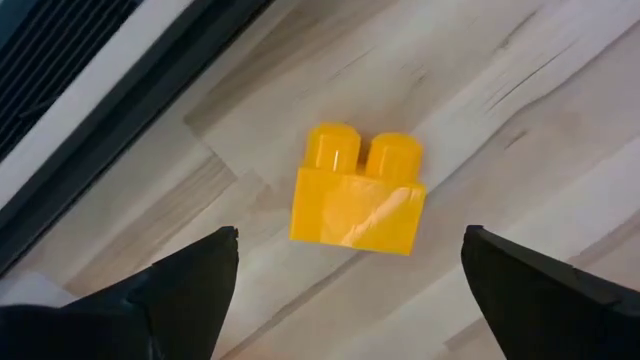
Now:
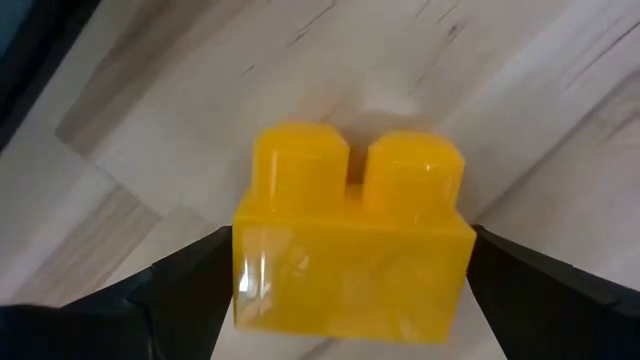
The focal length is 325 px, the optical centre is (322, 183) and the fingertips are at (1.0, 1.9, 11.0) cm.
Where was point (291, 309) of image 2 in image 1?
[323, 228]
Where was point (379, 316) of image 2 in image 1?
[372, 235]
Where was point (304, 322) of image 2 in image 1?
[329, 236]
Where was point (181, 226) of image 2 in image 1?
[248, 185]
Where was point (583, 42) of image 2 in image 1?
[491, 92]
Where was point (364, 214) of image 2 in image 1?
[367, 175]
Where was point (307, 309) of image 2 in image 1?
[332, 228]
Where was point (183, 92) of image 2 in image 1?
[265, 102]
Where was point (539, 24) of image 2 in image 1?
[467, 80]
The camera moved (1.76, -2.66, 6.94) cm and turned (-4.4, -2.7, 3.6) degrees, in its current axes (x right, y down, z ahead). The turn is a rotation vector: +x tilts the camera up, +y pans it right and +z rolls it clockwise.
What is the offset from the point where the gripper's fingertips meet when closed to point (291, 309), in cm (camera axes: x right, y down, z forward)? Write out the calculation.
In image 1: (323, 228)
Lens distortion: small
Without the rotation = (323, 228) rotated by (4.4, 2.7, -3.6) degrees = (340, 202)
Parallax in y = 202 − 309 = -107 px
Pixels from centre = 202 − 183 = 19 px
Depth = (focal length × move down − pixels from centre × move ahead) / parallax = (325 × (-2.66) − 19 × 6.94) / (-107) = (-864.5 − 131.86) / (-107) = -996.36 / (-107) = 9.3 cm
Right of the camera = (x − centre x) × depth / focal length = (291 − 322) × 9.3 / 325 = -0.9 cm
Down from the camera = (y − centre y) × depth / focal length = (309 − 183) × 9.3 / 325 = 3.6 cm
Offset = (right, down, depth) − fingertips = (-0.9, 3.6, 9.3) − (1.0, 1.9, 11.0) = (-1.9, 1.7, -1.7) cm
Is that point where the fingertips would close? maybe
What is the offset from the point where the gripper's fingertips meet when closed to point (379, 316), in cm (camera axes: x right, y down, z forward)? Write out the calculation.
In image 1: (372, 235)
Lens distortion: small
Without the rotation = (372, 235) rotated by (4.4, 2.7, -3.6) degrees = (390, 206)
Parallax in y = 206 − 316 = -110 px
Pixels from centre = 206 − 183 = 23 px
Depth = (focal length × move down − pixels from centre × move ahead) / parallax = (325 × (-2.66) − 23 × 6.94) / (-110) = (-864.5 − 159.62) / (-110) = -1024.12 / (-110) = 9.3 cm
Right of the camera = (x − centre x) × depth / focal length = (379 − 322) × 9.3 / 325 = 1.6 cm
Down from the camera = (y − centre y) × depth / focal length = (316 − 183) × 9.3 / 325 = 3.8 cm
Offset = (right, down, depth) − fingertips = (1.6, 3.8, 9.3) − (1.0, 1.9, 11.0) = (0.6, 1.9, -1.7) cm
Is that point where the fingertips would close? maybe
